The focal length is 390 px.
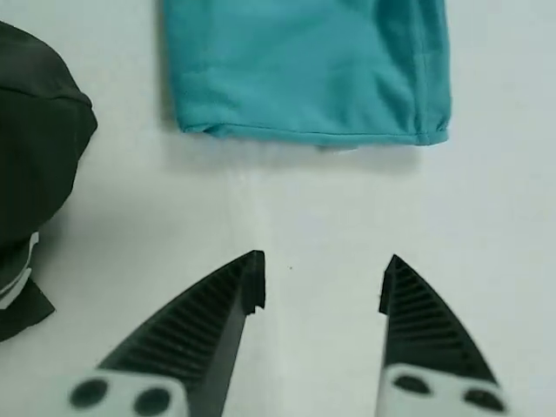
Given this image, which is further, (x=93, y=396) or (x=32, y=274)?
(x=32, y=274)

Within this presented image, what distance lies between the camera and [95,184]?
0.714 feet

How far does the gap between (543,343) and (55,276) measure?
0.948 ft

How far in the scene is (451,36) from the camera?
0.838 feet

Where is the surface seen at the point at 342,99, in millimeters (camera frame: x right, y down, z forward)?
(36, -61, 218)

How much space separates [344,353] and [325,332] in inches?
0.66

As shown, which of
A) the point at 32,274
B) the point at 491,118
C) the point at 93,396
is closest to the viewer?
the point at 93,396

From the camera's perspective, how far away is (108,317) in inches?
8.34

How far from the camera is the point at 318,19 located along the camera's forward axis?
0.225m

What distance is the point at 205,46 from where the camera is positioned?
206mm

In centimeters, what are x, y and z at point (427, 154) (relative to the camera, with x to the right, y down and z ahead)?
(9.4, -3.4, 24.4)

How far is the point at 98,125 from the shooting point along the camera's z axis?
22.1cm

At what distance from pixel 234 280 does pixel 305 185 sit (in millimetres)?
123

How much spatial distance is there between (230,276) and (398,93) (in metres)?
0.149

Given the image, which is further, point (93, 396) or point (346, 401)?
point (346, 401)

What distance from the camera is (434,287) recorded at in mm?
237

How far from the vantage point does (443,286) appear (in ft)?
0.778

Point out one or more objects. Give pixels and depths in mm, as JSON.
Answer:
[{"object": "folded teal shirt", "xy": [305, 69], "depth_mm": 217}]
